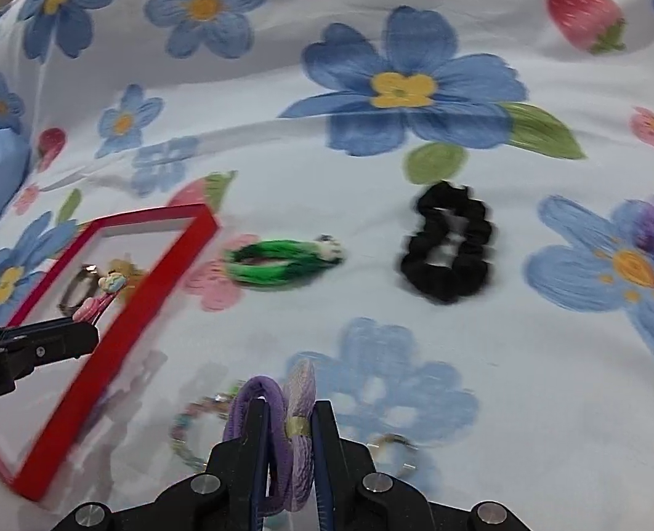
measured depth of the flowered sheet at (555, 413) ... 5.9 in.
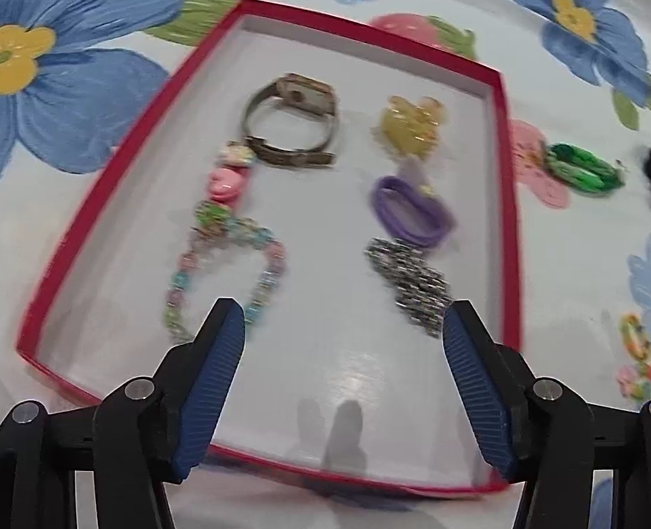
measured depth of the shallow red-rimmed cardboard tray at (505, 191) ... 9.0 in.
